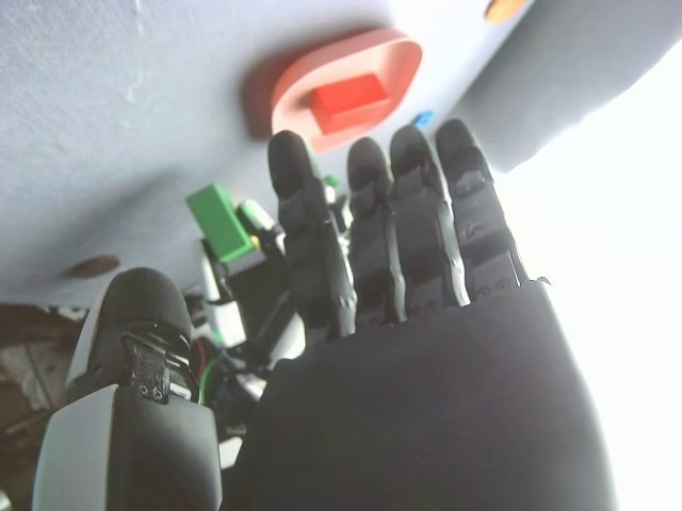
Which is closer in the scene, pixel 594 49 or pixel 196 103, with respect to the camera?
pixel 196 103

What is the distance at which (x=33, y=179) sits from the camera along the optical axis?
0.22m

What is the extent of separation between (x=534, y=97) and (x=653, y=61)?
0.408ft

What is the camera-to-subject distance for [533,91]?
15.89 inches

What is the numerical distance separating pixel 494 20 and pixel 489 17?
1.2 centimetres

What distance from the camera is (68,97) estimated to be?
181mm

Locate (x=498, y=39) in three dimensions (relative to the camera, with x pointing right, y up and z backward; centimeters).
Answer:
(13.9, 24.3, -36.5)

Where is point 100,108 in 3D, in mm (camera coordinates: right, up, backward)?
(-151, 94, -198)

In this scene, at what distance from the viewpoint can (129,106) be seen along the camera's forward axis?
0.685ft

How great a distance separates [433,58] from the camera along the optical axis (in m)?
0.33

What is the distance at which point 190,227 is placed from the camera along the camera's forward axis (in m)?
0.43

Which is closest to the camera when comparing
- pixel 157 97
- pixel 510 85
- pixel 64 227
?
pixel 157 97

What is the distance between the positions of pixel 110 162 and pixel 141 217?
0.11 metres

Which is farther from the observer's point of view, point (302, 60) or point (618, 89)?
point (618, 89)

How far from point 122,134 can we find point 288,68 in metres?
0.12

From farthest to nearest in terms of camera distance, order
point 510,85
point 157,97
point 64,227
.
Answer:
1. point 510,85
2. point 64,227
3. point 157,97

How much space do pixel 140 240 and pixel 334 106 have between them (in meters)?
0.27

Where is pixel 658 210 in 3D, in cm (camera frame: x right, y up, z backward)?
(42.3, 8.9, -50.0)

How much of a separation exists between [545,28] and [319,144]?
255mm

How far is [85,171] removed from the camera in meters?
0.24

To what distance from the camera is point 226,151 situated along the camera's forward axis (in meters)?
0.31

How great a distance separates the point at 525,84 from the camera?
0.41 meters
